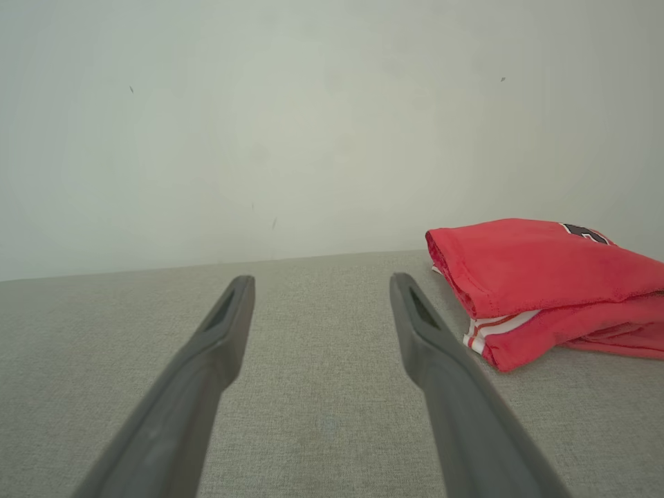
Any idea how far the spot at pixel x=535, y=252 is from the spot at pixel x=466, y=97 (mm)? 322
Which is closer to where the photo was taken from, the spot at pixel x=638, y=412 or the spot at pixel x=170, y=310? spot at pixel x=638, y=412
Given the spot at pixel x=334, y=371 and the spot at pixel x=24, y=188, return the one closer to the camera. spot at pixel x=334, y=371
what is distance between the spot at pixel x=170, y=310 and the spot at pixel x=24, y=188
In mm, please. 493
What distance separates the spot at pixel x=466, y=97 from the camera (mm)? 513
Need depth of the spot at pixel x=310, y=201 from the camera. In mm, please. 595
Estimate how far from the lens the spot at pixel x=535, y=252 is. In mm, please. 294
